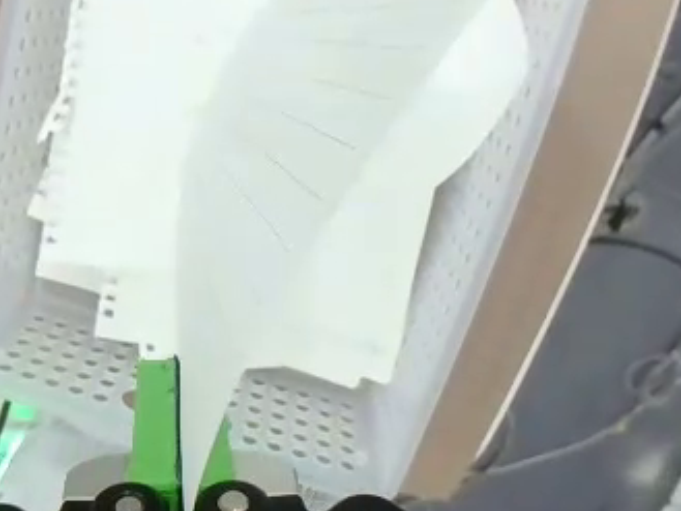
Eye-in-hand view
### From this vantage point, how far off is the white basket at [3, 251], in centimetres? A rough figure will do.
Close to 32 centimetres.

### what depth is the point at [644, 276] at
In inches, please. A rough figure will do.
Roughly 54 inches.

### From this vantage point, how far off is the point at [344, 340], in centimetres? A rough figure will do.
Depth: 37 centimetres.

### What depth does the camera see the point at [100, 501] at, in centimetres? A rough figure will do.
That's 10 centimetres.

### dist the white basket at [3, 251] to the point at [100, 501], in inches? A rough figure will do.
About 10 inches apart.

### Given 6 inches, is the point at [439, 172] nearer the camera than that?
No.

